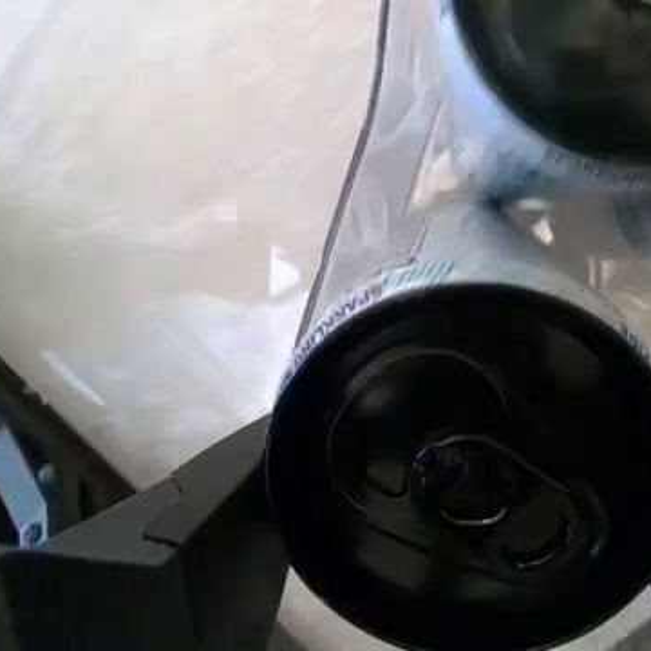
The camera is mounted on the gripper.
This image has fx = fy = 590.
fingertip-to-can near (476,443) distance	1.1 inches.
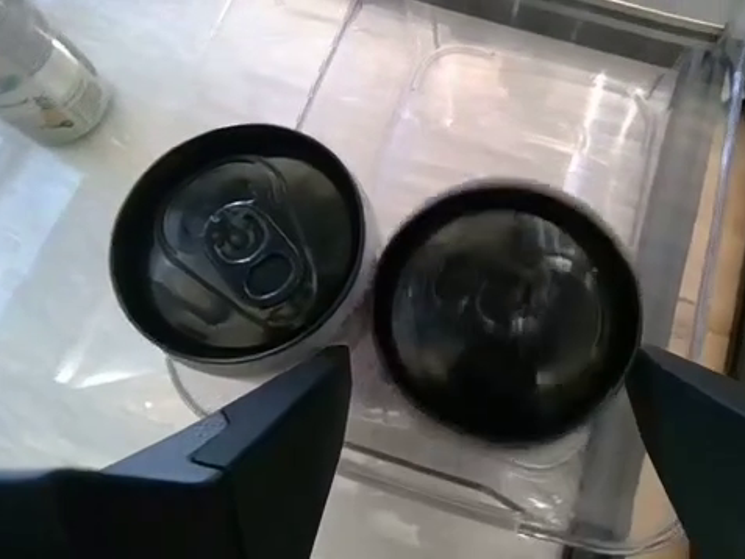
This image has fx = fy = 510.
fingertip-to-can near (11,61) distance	11.2 inches.
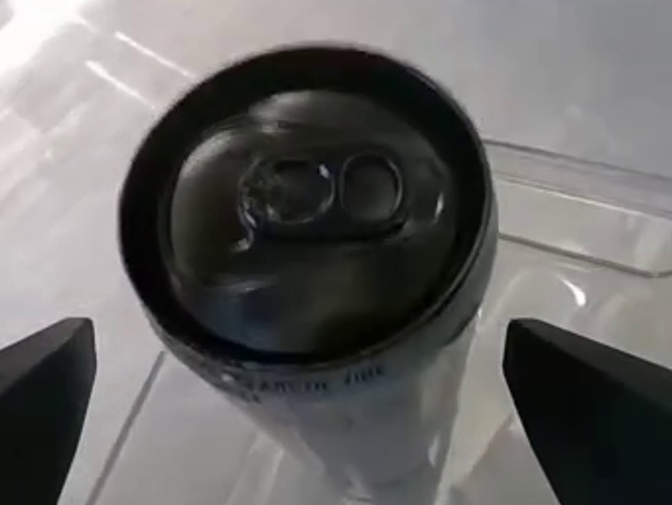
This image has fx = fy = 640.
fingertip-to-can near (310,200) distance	1.3 inches.
